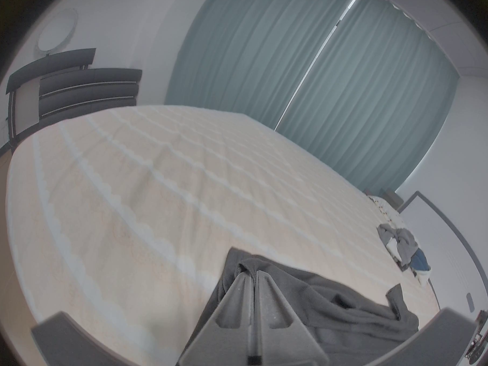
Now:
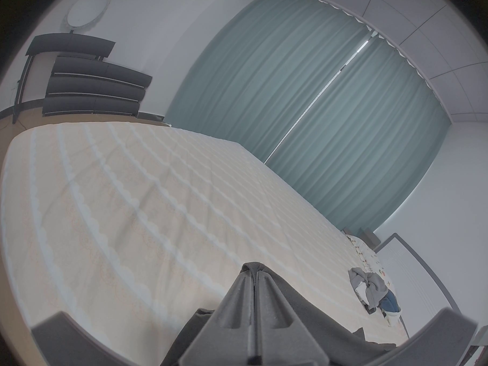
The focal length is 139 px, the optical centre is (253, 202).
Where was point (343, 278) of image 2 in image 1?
[373, 234]
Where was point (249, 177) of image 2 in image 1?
[262, 140]
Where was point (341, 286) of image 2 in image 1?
[373, 241]
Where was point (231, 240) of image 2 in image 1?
[256, 192]
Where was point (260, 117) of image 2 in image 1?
[262, 84]
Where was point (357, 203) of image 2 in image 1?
[376, 161]
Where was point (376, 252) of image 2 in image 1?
[400, 212]
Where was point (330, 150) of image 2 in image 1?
[341, 108]
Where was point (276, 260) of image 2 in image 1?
[306, 212]
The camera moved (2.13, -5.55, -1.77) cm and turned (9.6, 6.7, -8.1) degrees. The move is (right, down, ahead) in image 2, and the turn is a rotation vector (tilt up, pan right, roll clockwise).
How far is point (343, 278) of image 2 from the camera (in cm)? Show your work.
Match in image 1: (373, 234)
Lens distortion: too large to triangulate
Depth by eye ≈ 49.3 cm
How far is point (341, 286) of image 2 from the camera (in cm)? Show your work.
Match in image 1: (373, 241)
Lens distortion: too large to triangulate
Depth by eye ≈ 43.1 cm
